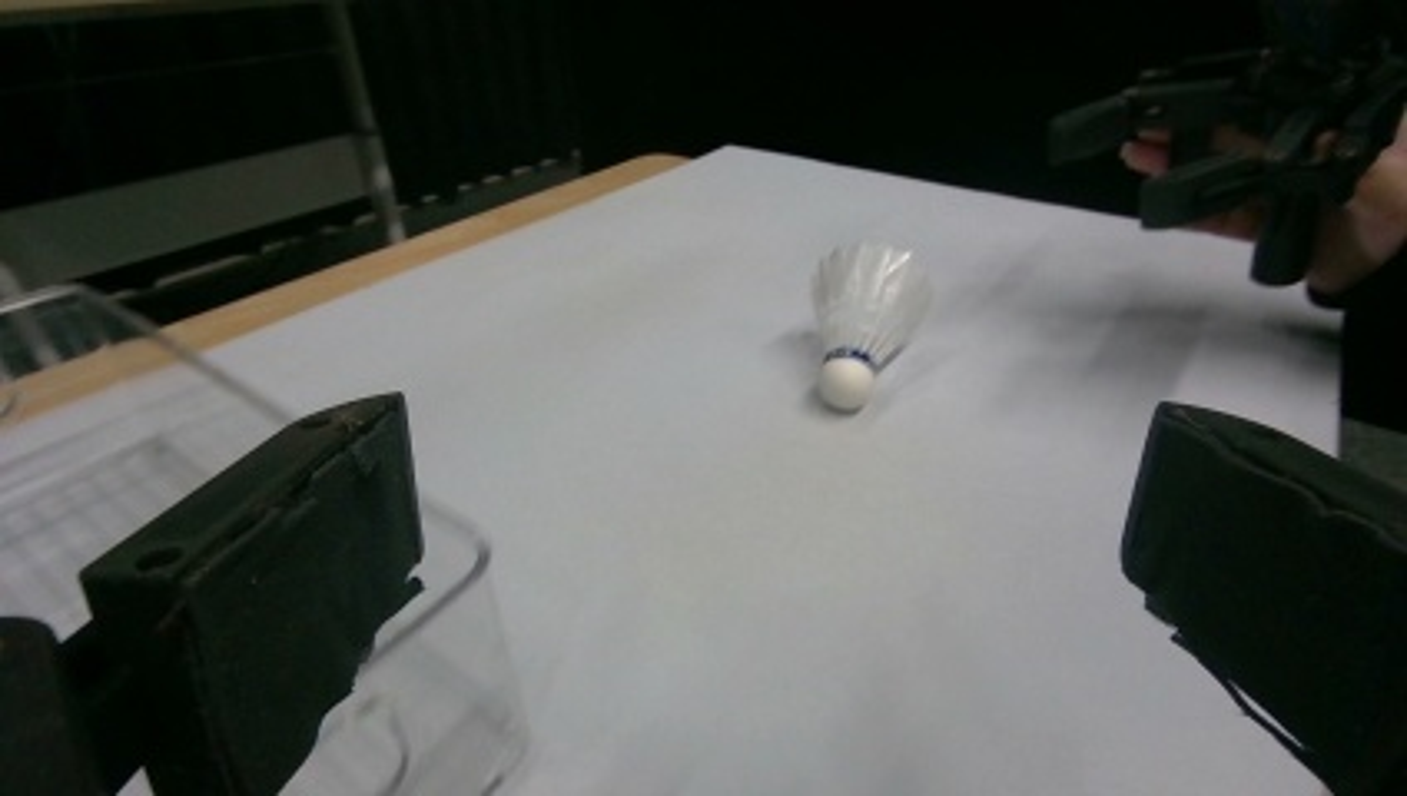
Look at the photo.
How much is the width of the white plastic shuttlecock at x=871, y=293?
4.8 centimetres.
